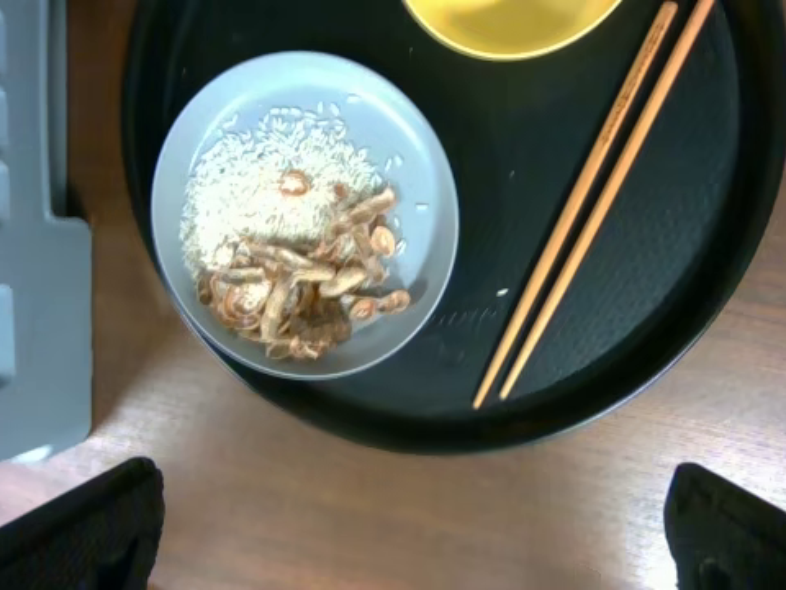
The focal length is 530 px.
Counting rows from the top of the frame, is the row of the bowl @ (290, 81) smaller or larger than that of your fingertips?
The row number is smaller for the bowl @ (290, 81).
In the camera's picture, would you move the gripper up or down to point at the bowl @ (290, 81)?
In my own camera frame, to point at the bowl @ (290, 81) I have to go up.
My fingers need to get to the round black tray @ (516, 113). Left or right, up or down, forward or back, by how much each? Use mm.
Using the gripper's own axes, the move from the fingertips to the round black tray is 57 millimetres right, 39 millimetres up and 239 millimetres forward.
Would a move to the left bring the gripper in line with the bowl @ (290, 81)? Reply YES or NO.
YES
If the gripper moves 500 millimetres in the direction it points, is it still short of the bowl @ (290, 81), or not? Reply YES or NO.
NO
